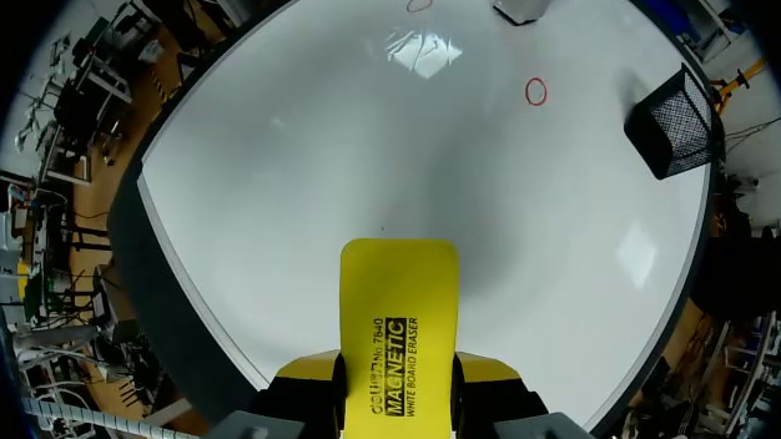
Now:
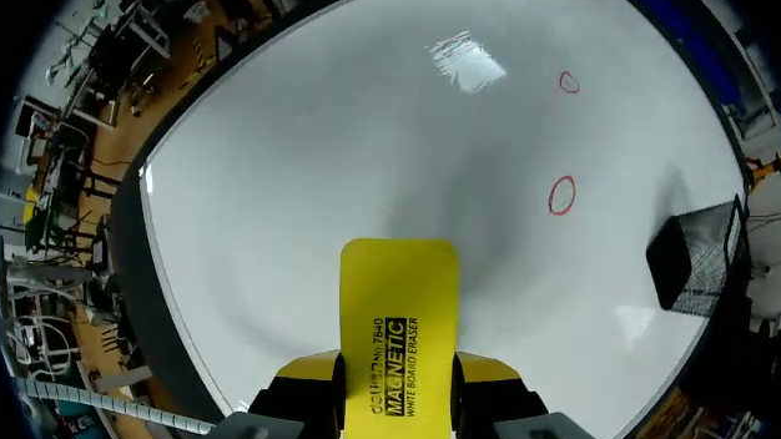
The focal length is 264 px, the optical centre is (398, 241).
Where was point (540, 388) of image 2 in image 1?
[577, 259]
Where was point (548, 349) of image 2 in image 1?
[570, 218]
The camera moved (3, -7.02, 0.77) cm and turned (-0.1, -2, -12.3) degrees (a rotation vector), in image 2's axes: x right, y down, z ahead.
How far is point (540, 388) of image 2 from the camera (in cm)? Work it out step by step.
Same point in image 1: (577, 259)
Lens distortion: too large to triangulate
Depth by eye ≈ 16.1 cm
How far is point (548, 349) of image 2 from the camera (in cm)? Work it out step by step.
Same point in image 1: (570, 218)
Lens distortion: too large to triangulate
Depth by eye ≈ 16.3 cm
